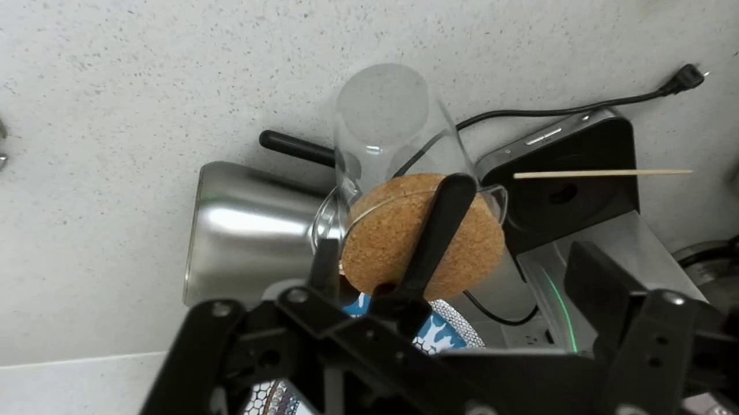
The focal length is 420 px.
**Question:** What is the Euclidean distance between the cork lid located at [380, 242] and the point at [188, 150]?
**Answer:** ~29.1 cm

**Question:** How far do you reckon the metal pitcher located at [254, 225] is from the point at [65, 56]?
**Answer:** ~22.5 cm

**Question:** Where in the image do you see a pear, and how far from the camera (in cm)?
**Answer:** no pear visible

**Question:** Tell me how far into the scene the point at [661, 181] sits, measured from the camera.
**Answer:** ~58.6 cm

**Question:** In this photo, does the point at [128, 221] lie less than 130 cm from the point the shot was taken from?
**Answer:** yep

